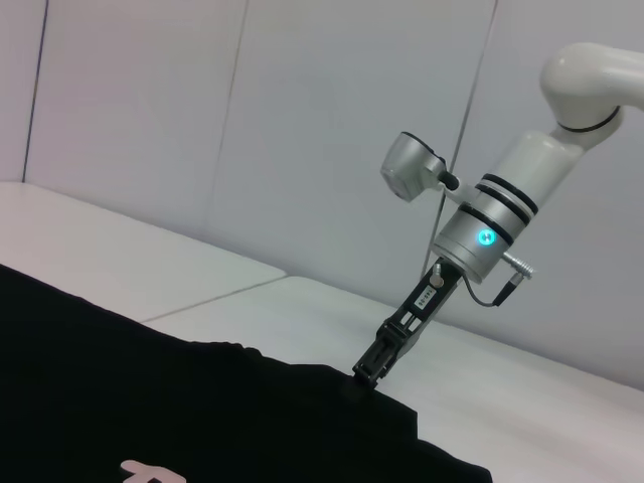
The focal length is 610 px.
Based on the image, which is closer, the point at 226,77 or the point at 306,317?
the point at 306,317

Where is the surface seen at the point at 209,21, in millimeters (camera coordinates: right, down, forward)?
(-165, -352, 970)

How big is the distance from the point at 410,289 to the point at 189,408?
1.629ft

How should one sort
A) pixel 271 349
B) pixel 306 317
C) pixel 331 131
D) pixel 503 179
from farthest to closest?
pixel 331 131, pixel 306 317, pixel 271 349, pixel 503 179

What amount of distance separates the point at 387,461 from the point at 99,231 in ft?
2.06

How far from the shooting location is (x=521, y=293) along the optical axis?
85.5cm

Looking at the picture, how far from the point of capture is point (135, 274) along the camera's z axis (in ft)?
2.55

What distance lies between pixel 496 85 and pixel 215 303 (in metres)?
0.47

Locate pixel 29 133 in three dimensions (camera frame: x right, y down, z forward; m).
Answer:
(-0.510, -0.201, 1.106)

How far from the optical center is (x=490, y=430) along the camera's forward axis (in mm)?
572

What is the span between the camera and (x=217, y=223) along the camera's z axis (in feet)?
3.32

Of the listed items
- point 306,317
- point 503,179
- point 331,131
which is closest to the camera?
point 503,179

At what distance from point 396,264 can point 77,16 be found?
2.232 feet

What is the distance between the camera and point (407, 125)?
2.891 ft

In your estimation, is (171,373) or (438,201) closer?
(171,373)

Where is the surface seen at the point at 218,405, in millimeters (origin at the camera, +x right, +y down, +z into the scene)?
(-76, 127, 488)

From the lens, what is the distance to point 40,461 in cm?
37.8

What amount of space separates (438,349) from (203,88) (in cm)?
55.4

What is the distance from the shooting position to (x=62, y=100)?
3.538ft

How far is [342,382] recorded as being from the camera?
1.869 feet

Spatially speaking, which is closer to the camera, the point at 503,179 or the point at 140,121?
the point at 503,179

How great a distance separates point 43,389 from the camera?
1.509 ft

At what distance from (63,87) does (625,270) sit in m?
0.93
